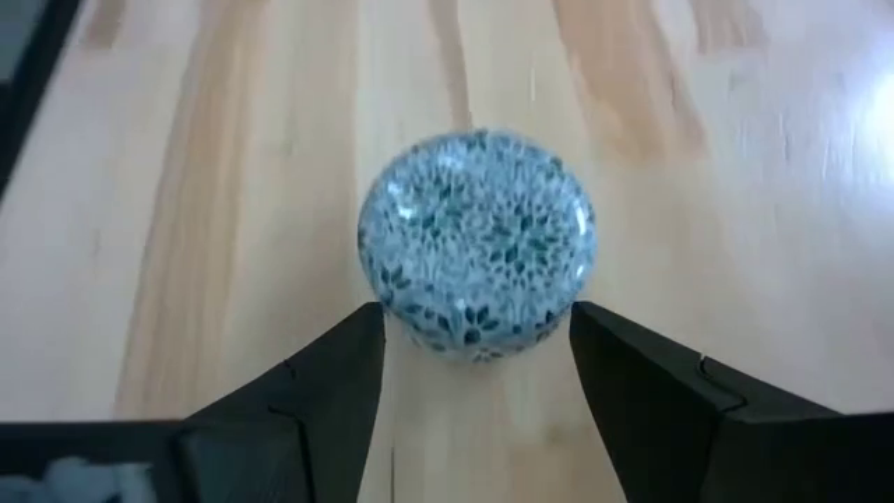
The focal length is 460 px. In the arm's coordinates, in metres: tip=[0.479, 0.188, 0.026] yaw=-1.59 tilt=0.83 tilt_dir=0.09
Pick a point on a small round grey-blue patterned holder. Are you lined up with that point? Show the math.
Small round grey-blue patterned holder: pixel (475, 238)
Going straight down, the gripper lands at: (488, 329)
Offset right in the picture ≈ -0.001 m
Offset up in the picture ≈ 0.014 m
Picture right, in the arm's axes = (cos(yaw), sin(yaw)) = (cos(-1.59), sin(-1.59)) = (-0.019, -1.000)
Picture up, in the arm's axes = (-sin(yaw), cos(yaw)) = (1.000, -0.019)
Move = offset right * picture right + offset up * picture up = -0.001 * (-0.019, -1.000) + 0.014 * (1.000, -0.019) = (0.014, 0.001) m
New position = tip + move = (0.479, 0.188) + (0.014, 0.001) = (0.493, 0.189) m
Length of the move = sqrt(0.014^2 + 0.001^2) = 0.014 m
Lined up (within 0.02 m)? 0.014 < 0.02, so yes
